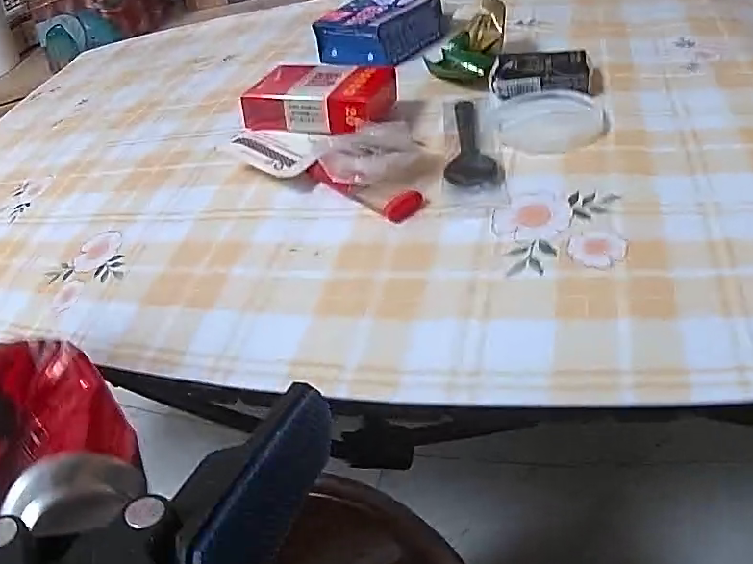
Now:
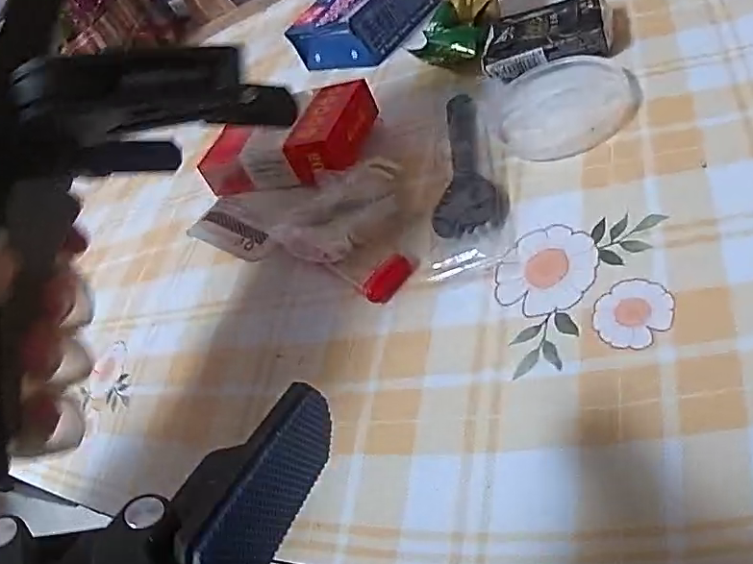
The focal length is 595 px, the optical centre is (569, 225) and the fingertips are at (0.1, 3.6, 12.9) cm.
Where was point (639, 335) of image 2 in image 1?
[601, 260]
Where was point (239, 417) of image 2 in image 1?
[250, 291]
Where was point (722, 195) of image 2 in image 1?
[665, 191]
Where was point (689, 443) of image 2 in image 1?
[635, 322]
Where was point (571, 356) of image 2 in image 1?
[550, 267]
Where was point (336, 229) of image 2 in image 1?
[371, 162]
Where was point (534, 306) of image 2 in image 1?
[523, 236]
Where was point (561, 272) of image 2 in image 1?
[544, 219]
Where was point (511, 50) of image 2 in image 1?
[515, 75]
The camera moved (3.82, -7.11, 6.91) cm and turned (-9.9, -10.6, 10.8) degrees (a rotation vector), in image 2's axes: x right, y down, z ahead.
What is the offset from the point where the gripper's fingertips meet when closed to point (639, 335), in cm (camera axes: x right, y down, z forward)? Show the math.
Match in image 1: (601, 260)
Lens distortion: small
Corrected for the turn = (601, 260) rotated by (9.9, 10.6, -10.8) degrees = (710, 139)
Shift in y = 139 - 335 = -196 px
Pixels from centre = 139 - 225 = -86 px
Depth = (focal length × move down - pixels from centre × move ahead) / shift = (595 × (-7.11) - (-86) × 6.91) / (-196) = (-4230.45 - (-594.26)) / (-196) = -3636.19 / (-196) = 18.6 cm
Right of the camera = (x - centre x) × depth / focal length = (639 - 569) × 18.6 / 595 = 2.2 cm
Down from the camera = (y - centre y) × depth / focal length = (335 - 225) × 18.6 / 595 = 3.4 cm
Offset = (right, down, depth) - fingertips = (2.2, 3.4, 18.6) - (0.1, 3.6, 12.9) = (2.1, -0.2, 5.7) cm
Between the fingers? no
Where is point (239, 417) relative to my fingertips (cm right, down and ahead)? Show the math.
Match in image 1: (250, 291)
Lens distortion: too large to triangulate
Depth by eye ≈ 20.9 cm
Right of the camera ≈ -13.6 cm
Down from the camera ≈ 8.0 cm
Offset = (right, down, depth) - fingertips = (-13.6, 8.0, 20.9) - (0.1, 3.6, 12.9) = (-13.7, 4.4, 8.0) cm
Between the fingers? no
